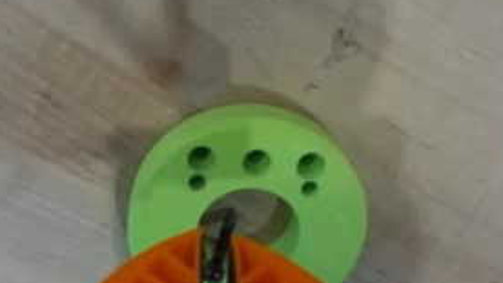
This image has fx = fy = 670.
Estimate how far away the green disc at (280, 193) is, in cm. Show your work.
Physical size: about 8.2 cm
Edges: (138, 170), (365, 207)
Apparent size = sqrt((365 - 138)^2 + (207 - 170)^2) = 230 px
Distance = focal length * physical size / apparent size = 670 * 8.2 / 230 = 23.9 cm
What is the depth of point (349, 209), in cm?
24.0
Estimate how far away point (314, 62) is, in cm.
23.2
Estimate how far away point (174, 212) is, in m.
0.239
